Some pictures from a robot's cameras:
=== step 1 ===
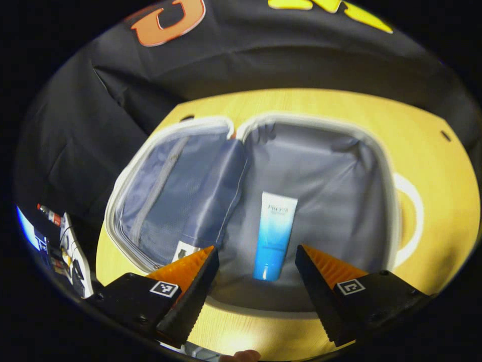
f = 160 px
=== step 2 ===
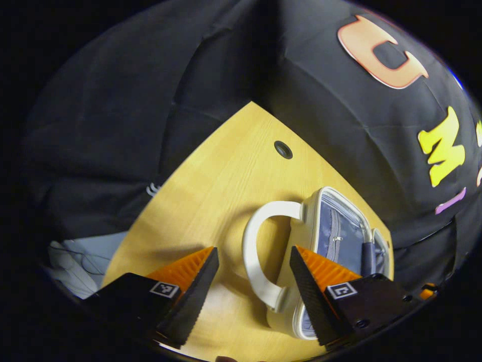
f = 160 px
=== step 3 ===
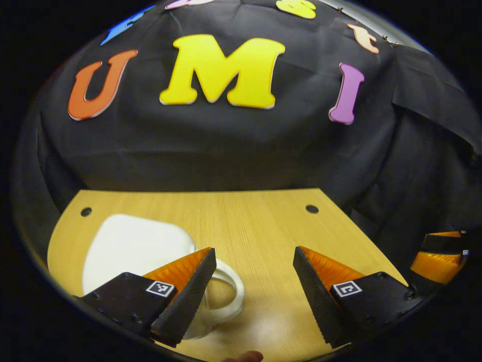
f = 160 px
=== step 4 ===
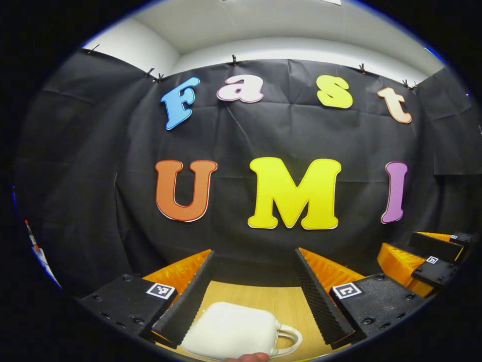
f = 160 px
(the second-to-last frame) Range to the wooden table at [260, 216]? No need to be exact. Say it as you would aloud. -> Five hundred seven millimetres.
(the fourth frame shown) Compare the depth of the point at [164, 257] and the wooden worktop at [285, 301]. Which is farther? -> The point at [164, 257].
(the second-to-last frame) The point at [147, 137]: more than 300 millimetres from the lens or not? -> Yes.
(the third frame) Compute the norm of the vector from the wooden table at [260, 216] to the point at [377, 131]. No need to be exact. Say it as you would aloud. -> Seven hundred fifty-five millimetres.
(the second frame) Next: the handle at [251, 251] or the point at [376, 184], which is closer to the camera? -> The handle at [251, 251].
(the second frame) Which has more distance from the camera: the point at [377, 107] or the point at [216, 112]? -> The point at [216, 112].
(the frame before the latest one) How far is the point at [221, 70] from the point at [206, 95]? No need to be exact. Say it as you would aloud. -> Ninety-five millimetres.
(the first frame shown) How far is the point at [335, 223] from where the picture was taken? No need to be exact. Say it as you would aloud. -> One hundred seventy-seven millimetres.
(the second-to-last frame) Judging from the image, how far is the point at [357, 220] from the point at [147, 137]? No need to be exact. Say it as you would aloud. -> One thousand one hundred seventeen millimetres.
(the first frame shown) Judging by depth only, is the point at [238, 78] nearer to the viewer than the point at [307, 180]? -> No.
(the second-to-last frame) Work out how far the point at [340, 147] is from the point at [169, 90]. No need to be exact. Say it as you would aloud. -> Six hundred ninety-one millimetres.
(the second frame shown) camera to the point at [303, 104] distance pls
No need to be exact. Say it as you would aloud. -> Three hundred sixty-four millimetres.
